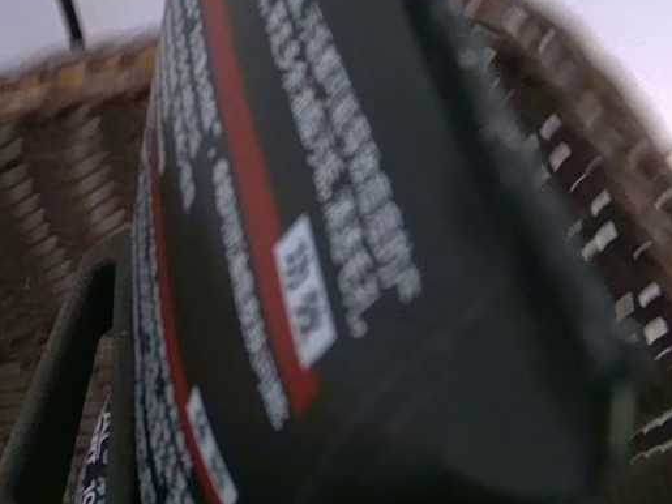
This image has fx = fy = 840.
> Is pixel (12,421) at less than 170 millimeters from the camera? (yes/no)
no
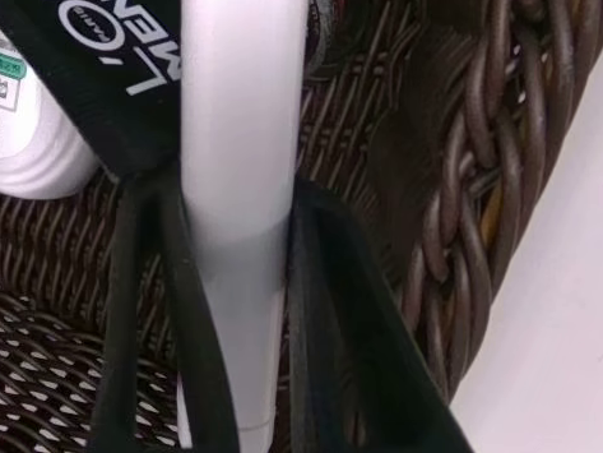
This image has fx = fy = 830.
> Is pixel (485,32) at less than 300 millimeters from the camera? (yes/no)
yes
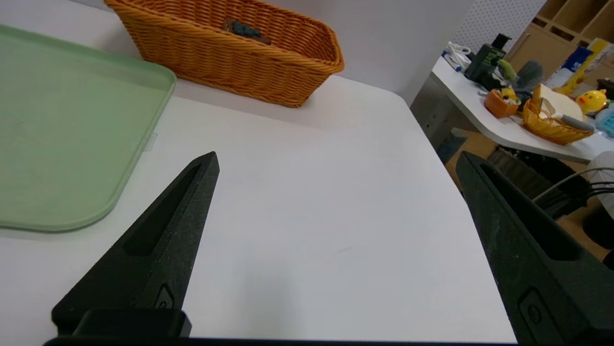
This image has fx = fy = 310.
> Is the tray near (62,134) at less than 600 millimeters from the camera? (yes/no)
yes
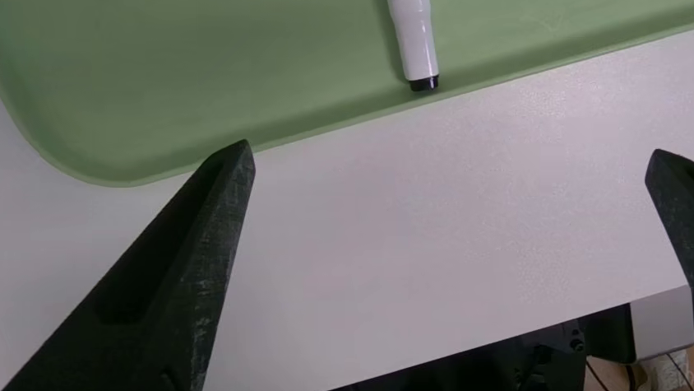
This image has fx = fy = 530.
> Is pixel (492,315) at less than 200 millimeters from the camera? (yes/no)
no
